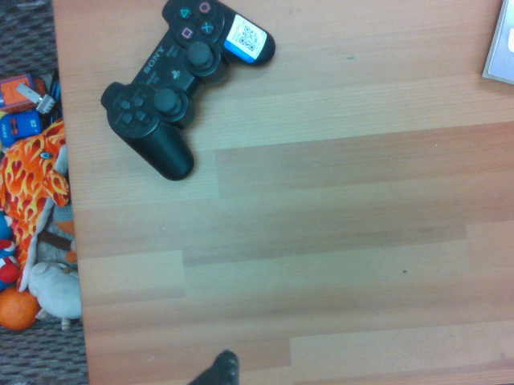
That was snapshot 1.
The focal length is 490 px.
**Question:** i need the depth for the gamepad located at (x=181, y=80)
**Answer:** ~410mm

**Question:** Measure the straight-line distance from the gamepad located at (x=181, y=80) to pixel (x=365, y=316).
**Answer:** ~260mm

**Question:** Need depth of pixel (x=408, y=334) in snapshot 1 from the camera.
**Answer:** ~430mm

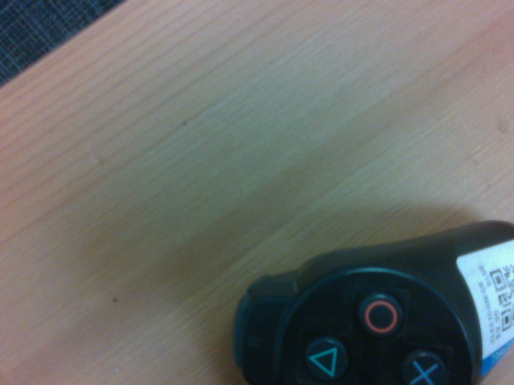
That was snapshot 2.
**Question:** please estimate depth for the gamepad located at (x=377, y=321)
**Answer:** ~112mm

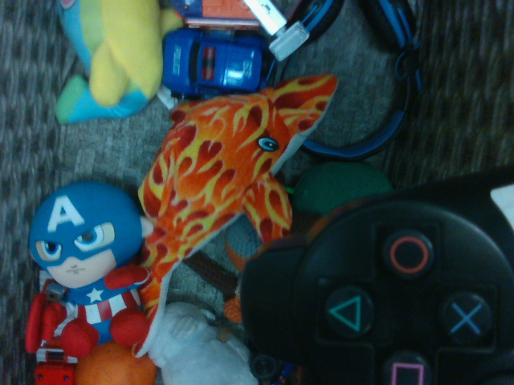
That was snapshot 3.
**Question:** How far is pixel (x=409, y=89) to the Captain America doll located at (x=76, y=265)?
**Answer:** ~304mm

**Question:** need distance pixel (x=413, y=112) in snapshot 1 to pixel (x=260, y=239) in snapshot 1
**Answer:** ~177mm

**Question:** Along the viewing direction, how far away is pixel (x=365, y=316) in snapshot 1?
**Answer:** ~431mm

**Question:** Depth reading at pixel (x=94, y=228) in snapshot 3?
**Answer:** ~378mm

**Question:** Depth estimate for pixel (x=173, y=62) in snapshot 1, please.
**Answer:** ~412mm

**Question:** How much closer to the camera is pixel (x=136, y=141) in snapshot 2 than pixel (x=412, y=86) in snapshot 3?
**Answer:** 250mm

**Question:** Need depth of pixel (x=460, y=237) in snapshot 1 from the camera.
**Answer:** ~432mm

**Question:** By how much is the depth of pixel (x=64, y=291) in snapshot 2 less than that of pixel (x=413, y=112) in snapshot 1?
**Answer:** 279mm

